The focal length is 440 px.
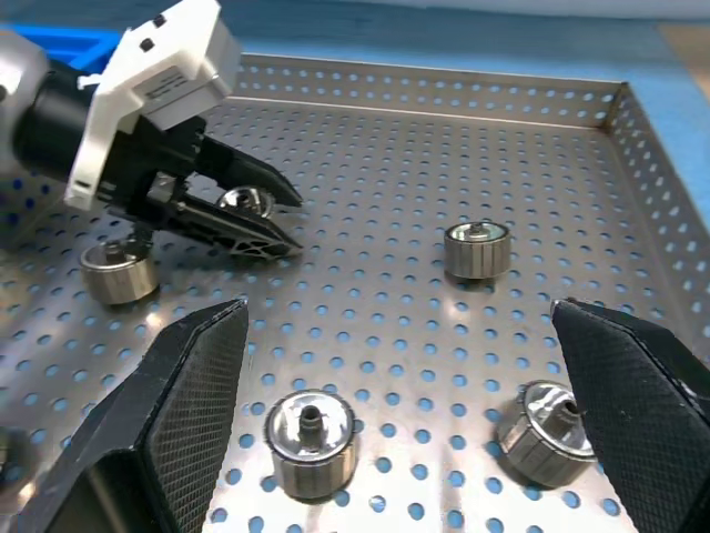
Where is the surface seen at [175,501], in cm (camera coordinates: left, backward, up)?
(2.5, -6.3, -3.4)

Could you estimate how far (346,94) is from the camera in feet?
1.25

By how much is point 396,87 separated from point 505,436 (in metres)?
0.29

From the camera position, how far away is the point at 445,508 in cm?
16.8

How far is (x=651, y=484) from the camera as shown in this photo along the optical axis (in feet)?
0.22

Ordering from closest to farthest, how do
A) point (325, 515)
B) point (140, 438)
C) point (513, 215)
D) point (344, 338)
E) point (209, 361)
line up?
1. point (140, 438)
2. point (209, 361)
3. point (325, 515)
4. point (344, 338)
5. point (513, 215)

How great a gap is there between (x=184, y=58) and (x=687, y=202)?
262mm

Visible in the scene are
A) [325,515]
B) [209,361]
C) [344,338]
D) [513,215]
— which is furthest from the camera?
[513,215]

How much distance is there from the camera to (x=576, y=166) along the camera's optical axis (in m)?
0.33

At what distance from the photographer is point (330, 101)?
385 mm

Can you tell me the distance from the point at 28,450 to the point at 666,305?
0.32m

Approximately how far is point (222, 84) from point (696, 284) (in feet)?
0.82

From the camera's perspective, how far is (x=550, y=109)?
360 mm

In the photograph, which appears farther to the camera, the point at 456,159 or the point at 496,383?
the point at 456,159

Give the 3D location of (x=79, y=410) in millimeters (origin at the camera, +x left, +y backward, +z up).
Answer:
(121, -195, -65)

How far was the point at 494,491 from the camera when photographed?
0.17m

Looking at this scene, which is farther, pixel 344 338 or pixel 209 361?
pixel 344 338

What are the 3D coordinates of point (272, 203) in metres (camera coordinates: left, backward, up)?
(0.046, -0.265, 0.038)

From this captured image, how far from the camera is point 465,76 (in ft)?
1.17

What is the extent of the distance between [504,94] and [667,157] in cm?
13.9

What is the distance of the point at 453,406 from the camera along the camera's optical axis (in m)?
0.20

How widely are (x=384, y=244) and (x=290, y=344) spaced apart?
89 millimetres

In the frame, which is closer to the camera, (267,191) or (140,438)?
(140,438)
